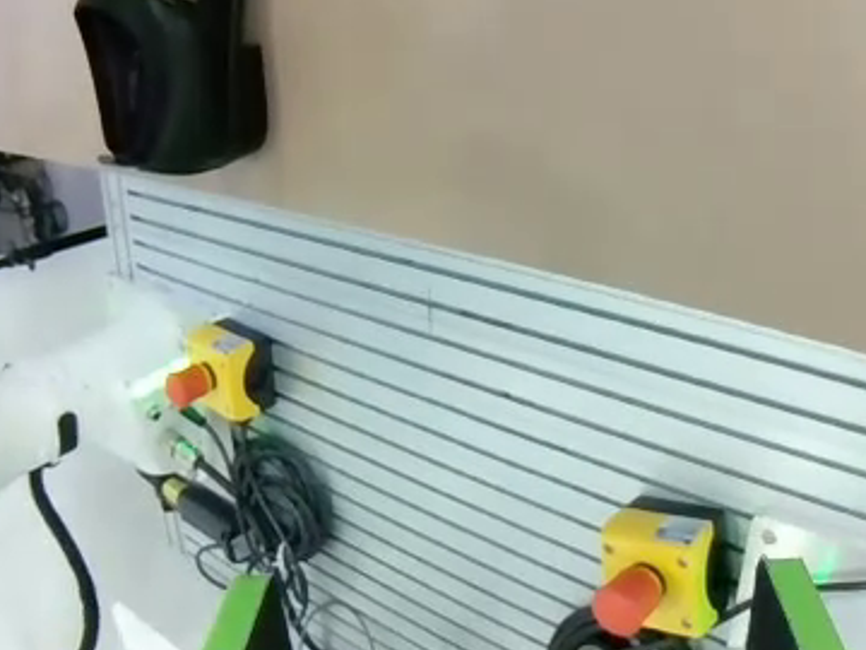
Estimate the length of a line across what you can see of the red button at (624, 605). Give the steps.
Physical span ~ 5.1 cm
Edges: (603, 627), (657, 573)
Apparent span = sqrt((657 - 603)**2 + (627 - 573)**2) = 76 px
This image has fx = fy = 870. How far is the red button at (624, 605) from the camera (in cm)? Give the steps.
Depth = focal length * physical span / apparent span = 870 * 5.1 / 76 = 58.4 cm
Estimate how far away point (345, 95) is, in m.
0.49
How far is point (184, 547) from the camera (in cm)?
116.5
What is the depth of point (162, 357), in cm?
90.1
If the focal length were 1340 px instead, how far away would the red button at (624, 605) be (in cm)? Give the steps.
Depth = focal length * physical span / apparent span = 1340 * 5.1 / 76 = 89.9 cm
